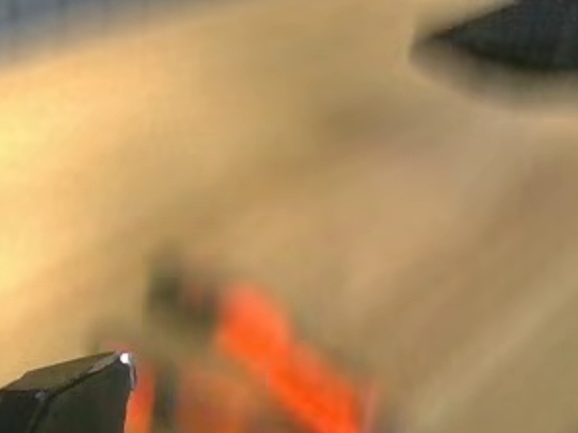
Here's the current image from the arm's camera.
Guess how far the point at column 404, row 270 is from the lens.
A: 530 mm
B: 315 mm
B
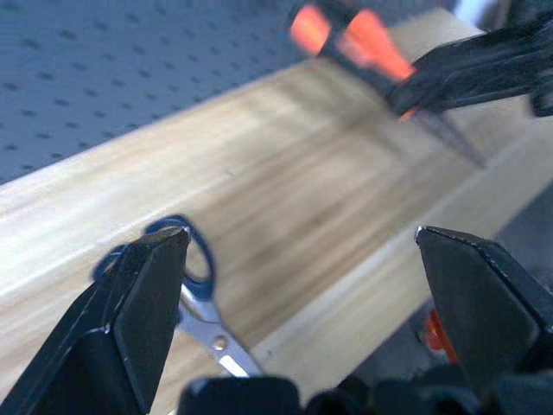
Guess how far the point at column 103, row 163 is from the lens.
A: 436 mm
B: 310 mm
B
